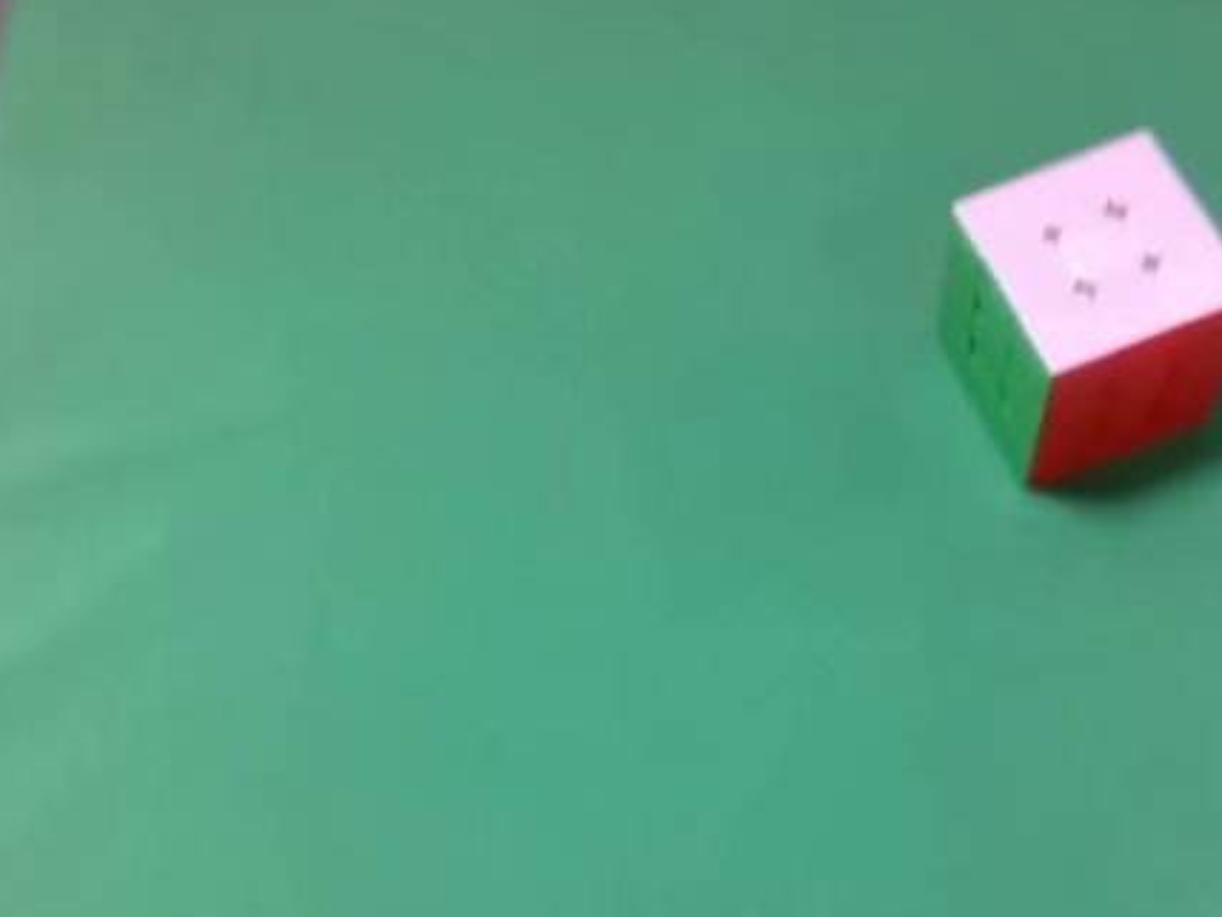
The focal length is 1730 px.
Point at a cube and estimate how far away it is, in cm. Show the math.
Pixel: (1097, 307)
Endpoints: (1037, 170), (1152, 444)
Span in the image = √((1152 - 1037)² + (444 - 170)²) = 297 px
Real span ≈ 7.7 cm
Distance from the camera = focal length × real span / span in the image = 1730 × 7.7 / 297 = 44.9 cm
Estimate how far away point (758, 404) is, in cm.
46.7
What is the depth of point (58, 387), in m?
0.47
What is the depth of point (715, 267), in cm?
48.6
